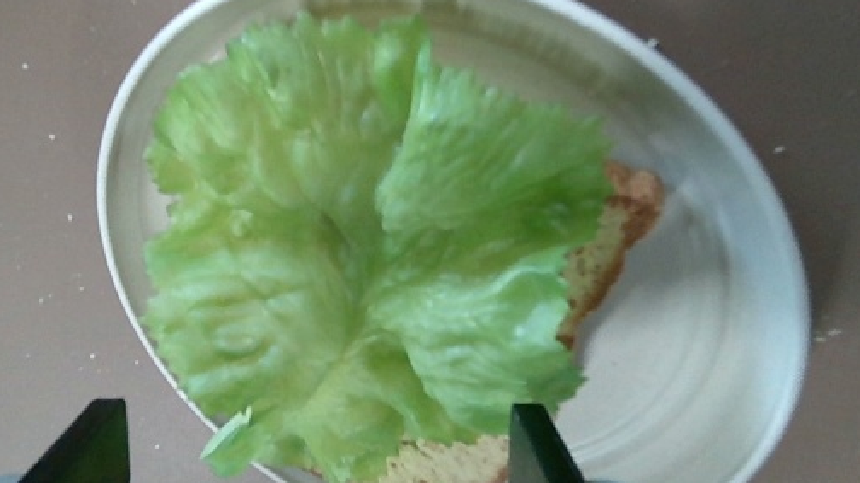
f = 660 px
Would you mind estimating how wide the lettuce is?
Roughly 9.0 centimeters
